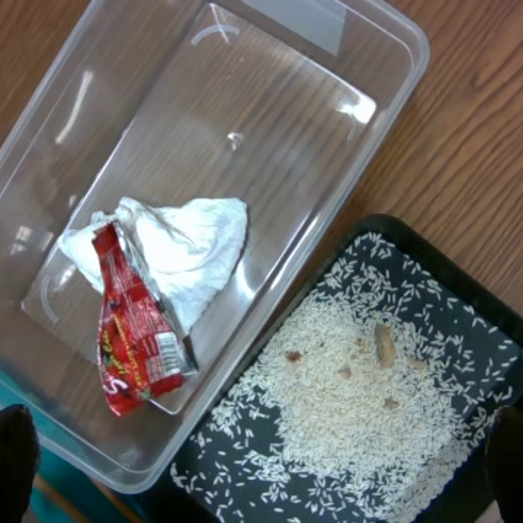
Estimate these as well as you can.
the crinkled red snack wrapper located at column 143, row 361 left/right of gripper ... Left.
the white tissue located at column 188, row 237 ahead of fingertips along the gripper's axis ... 25 centimeters.
the white tissue located at column 188, row 237 left or right of hand ... Left.
